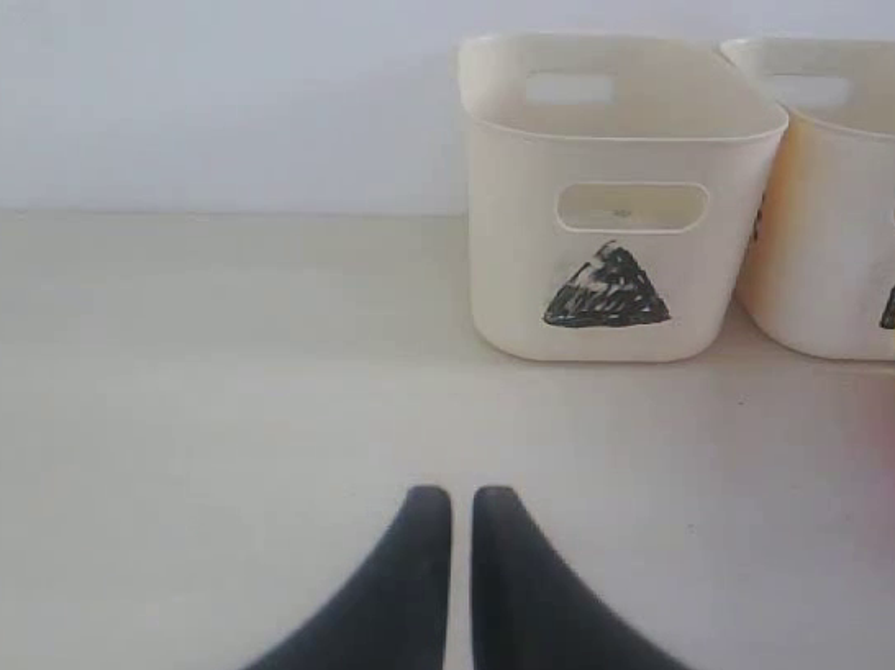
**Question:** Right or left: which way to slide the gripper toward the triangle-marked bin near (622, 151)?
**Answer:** right

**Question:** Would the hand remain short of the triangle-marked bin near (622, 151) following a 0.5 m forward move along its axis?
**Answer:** nope

